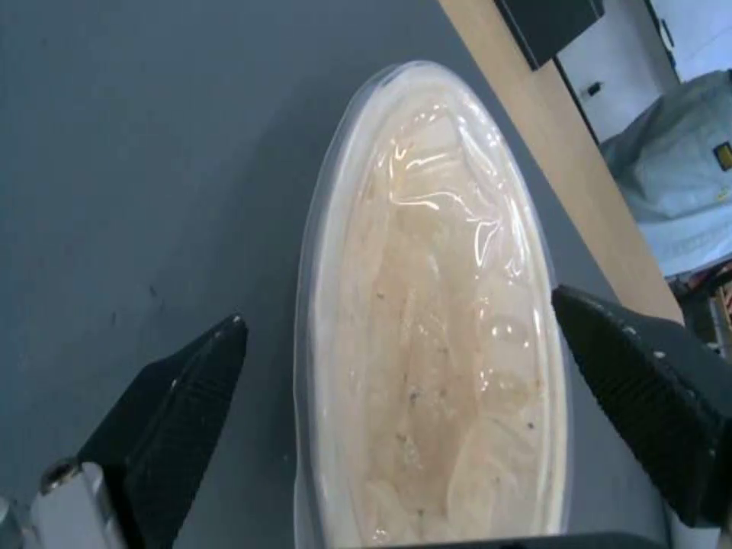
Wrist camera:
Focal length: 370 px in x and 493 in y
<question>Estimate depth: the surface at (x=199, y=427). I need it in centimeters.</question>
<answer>About 8.9 cm</answer>
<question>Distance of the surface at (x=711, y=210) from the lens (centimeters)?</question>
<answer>About 91.7 cm</answer>
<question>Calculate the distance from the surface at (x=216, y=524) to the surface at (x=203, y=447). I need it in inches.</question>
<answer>About 1.7 in</answer>
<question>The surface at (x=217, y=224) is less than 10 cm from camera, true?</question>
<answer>No</answer>
